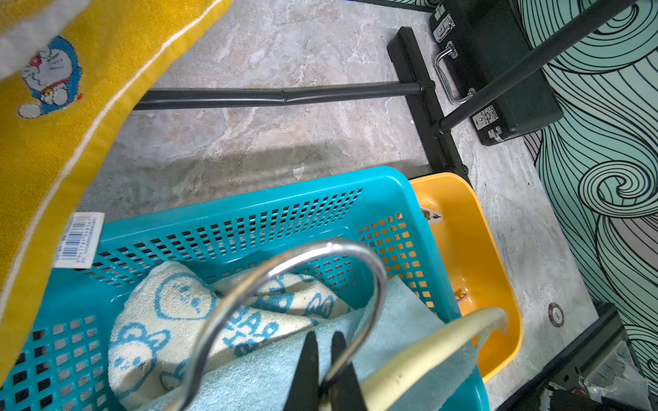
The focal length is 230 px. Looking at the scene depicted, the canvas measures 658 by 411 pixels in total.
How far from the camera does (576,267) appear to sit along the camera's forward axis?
499 millimetres

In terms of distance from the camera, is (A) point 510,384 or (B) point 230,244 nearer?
(B) point 230,244

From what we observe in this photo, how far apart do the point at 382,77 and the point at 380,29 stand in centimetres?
10.8

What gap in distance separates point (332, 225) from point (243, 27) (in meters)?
0.309

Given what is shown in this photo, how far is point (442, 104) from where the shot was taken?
18.30 inches

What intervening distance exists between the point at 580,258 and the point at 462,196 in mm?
457

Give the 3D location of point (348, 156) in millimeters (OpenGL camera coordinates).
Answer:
(36, 78, -359)

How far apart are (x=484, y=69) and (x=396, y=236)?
0.393 meters

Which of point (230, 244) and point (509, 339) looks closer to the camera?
point (230, 244)

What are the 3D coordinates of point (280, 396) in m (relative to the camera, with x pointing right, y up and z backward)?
(-0.038, -0.151, -0.199)

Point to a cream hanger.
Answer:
(428,352)

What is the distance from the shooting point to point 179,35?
20.1 cm

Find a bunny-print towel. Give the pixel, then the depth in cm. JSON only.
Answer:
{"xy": [160, 320], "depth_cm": 19.5}

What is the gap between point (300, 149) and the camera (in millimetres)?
333

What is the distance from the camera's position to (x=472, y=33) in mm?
447

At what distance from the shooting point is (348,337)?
0.230m

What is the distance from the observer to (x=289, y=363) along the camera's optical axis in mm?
211

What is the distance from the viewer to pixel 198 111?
296 millimetres

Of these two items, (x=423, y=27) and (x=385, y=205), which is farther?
(x=423, y=27)
